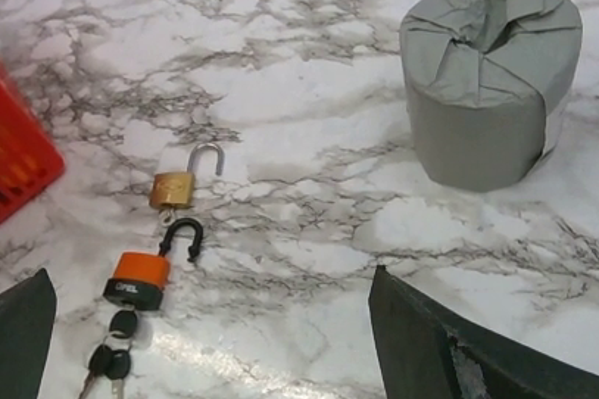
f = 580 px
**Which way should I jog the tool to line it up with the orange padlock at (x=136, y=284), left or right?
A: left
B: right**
A: left

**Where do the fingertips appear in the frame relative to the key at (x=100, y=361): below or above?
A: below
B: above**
B: above

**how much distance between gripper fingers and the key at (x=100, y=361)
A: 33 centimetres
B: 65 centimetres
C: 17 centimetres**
A: 33 centimetres

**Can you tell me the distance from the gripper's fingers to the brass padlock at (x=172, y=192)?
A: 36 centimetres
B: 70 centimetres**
A: 36 centimetres

